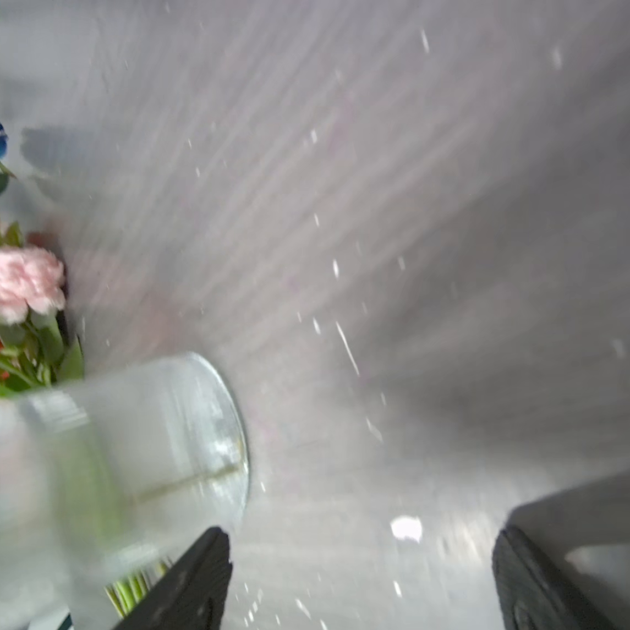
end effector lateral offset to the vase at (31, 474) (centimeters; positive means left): 11.5
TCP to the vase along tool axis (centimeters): 3.2
